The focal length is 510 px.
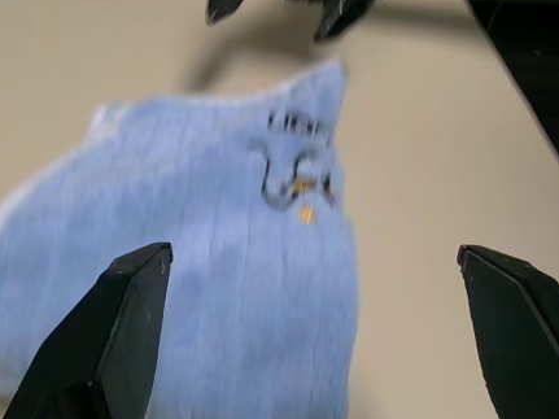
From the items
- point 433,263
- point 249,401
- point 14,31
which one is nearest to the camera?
point 249,401

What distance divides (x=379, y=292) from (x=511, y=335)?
0.421 feet

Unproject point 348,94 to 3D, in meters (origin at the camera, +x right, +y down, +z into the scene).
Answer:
(0.045, -0.075, 0.335)

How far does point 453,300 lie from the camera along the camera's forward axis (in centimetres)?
22.1

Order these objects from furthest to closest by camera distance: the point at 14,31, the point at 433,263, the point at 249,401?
1. the point at 14,31
2. the point at 433,263
3. the point at 249,401

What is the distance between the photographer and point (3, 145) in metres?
0.281

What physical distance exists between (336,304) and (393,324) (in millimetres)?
48

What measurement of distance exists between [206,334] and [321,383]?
0.041 meters

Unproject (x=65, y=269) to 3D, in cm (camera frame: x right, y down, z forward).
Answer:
(-7.8, 2.2, 18.4)

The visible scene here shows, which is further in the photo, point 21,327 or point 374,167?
point 374,167

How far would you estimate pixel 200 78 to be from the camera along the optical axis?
1.112 ft

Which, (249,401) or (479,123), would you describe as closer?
(249,401)

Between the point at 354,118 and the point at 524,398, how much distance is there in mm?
243

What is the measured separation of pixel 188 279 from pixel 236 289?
0.70 inches

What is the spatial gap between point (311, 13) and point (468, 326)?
0.298 metres

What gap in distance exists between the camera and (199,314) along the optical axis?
0.176 meters

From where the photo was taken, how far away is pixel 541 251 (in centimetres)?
24.4

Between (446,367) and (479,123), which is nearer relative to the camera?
(446,367)

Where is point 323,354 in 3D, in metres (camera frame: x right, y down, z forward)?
(0.015, 0.048, 0.171)

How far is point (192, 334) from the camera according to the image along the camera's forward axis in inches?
6.82

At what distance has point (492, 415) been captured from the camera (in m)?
0.186

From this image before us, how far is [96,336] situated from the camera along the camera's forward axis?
0.081 m

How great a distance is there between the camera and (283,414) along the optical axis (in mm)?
168
